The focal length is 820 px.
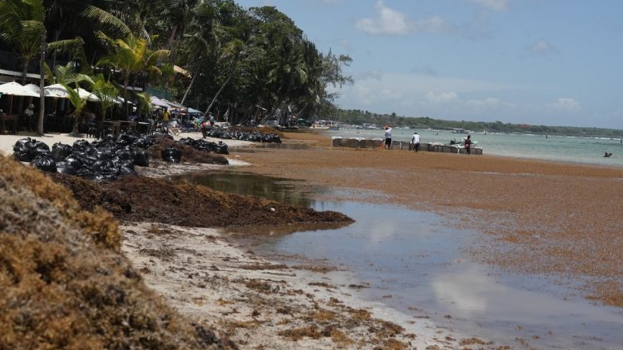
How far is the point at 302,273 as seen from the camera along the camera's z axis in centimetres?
1162

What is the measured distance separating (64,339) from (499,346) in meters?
5.59

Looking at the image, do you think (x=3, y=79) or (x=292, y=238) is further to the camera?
(x=3, y=79)

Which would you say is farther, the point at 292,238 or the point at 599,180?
the point at 599,180

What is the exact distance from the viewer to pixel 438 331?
892cm

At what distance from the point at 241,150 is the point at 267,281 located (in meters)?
33.9

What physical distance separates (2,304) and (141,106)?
40673mm

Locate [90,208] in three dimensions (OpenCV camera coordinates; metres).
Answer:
(-3.79, 0.58, 13.89)

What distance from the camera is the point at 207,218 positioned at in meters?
15.6

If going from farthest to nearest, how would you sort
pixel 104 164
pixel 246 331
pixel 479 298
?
pixel 104 164 > pixel 479 298 > pixel 246 331

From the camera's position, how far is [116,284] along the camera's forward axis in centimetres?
481

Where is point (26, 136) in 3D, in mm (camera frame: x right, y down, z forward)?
(-11054, -1502, 31385)

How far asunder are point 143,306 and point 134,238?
7901 millimetres

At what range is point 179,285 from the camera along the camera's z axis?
9573mm

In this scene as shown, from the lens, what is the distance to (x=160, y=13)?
207ft

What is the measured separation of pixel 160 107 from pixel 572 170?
83.9 feet

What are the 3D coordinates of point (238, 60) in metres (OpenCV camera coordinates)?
(-6.86, -10.75, 77.12)

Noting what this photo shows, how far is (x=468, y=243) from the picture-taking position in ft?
51.3

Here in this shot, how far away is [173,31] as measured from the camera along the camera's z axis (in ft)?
215

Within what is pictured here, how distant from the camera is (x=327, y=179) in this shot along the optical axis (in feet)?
93.2

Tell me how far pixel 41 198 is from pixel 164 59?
5818 centimetres

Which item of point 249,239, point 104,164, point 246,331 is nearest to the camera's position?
point 246,331

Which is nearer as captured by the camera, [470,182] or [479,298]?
[479,298]
